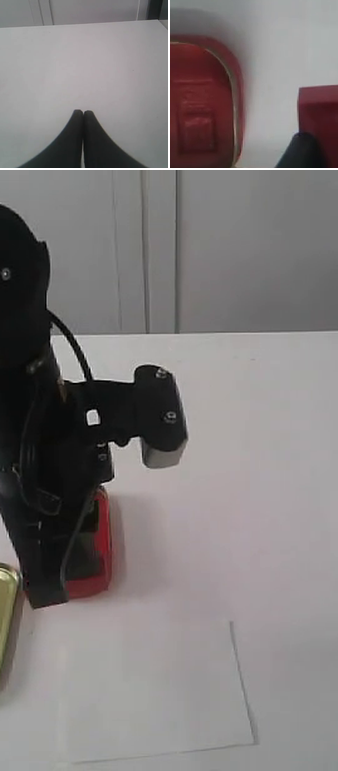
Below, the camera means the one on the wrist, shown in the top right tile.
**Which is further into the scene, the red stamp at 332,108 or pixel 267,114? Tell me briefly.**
Pixel 267,114, I'd say.

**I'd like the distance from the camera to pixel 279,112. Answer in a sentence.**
The camera is 24.0 cm from pixel 279,112.

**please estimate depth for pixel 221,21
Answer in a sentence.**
The depth is 23.1 cm.

